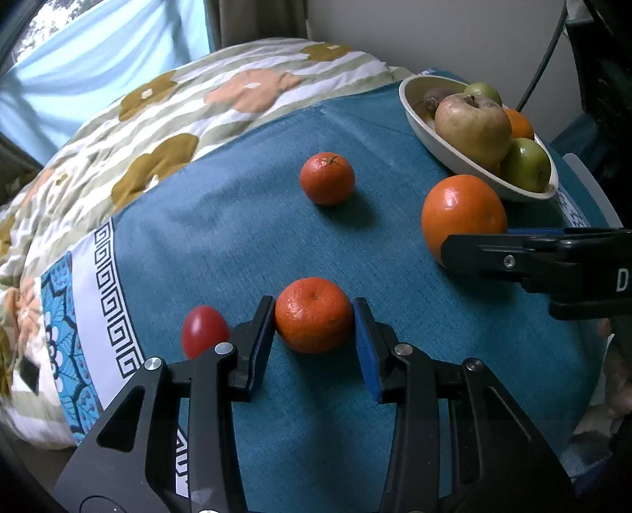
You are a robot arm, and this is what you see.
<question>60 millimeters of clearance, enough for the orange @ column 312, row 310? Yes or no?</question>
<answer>Yes</answer>
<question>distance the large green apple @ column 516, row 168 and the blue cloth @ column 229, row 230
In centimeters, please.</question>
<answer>23 centimeters</answer>
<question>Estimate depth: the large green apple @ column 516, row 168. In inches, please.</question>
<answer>6 inches</answer>
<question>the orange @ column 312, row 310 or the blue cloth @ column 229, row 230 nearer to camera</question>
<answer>The orange</answer>
